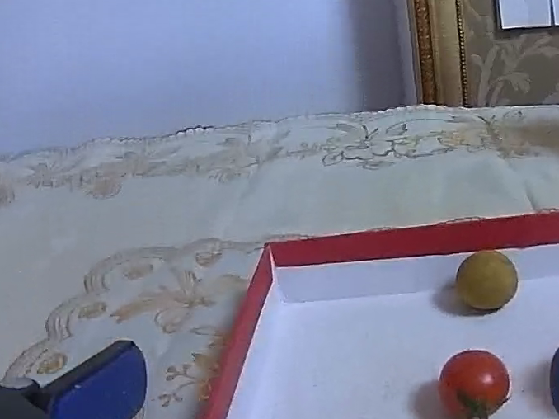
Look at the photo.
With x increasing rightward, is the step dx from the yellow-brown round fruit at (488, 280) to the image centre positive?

no

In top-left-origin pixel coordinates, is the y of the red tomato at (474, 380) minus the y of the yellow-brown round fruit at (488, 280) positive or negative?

positive

